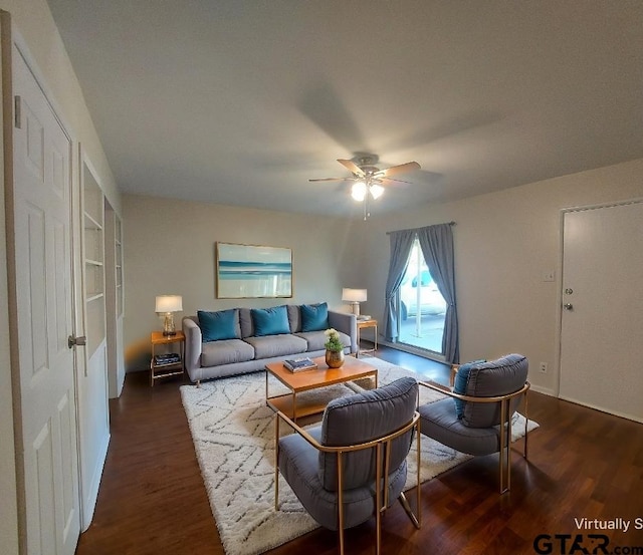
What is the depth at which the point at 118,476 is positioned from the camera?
2008 mm

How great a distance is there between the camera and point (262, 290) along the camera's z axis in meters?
4.99

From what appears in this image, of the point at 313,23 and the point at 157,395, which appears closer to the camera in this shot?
the point at 313,23

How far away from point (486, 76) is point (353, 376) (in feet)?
8.17

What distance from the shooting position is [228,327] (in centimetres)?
411

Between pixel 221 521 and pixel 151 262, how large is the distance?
3466mm

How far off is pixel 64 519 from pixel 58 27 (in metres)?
2.15

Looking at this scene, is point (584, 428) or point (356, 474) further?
point (584, 428)

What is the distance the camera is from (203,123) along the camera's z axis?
213 cm

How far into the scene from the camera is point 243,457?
7.25ft

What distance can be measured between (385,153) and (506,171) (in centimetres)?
140

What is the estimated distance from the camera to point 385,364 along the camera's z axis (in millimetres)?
4336

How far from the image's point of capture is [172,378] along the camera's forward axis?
381 centimetres

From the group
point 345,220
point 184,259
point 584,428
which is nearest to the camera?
point 584,428

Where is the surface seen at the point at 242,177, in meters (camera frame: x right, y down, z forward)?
(-0.86, -1.09, 3.27)

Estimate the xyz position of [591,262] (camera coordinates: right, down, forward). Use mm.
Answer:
(2718, -152, 3031)

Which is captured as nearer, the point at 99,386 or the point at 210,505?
the point at 210,505

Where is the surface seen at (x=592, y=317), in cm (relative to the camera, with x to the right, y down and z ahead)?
(272, 40, 303)

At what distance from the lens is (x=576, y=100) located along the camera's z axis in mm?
1799

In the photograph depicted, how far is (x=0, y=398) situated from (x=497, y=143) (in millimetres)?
3089

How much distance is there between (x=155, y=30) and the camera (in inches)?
51.9

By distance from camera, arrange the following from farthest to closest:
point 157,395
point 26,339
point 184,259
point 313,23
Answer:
point 184,259 → point 157,395 → point 313,23 → point 26,339

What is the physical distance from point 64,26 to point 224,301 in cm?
375
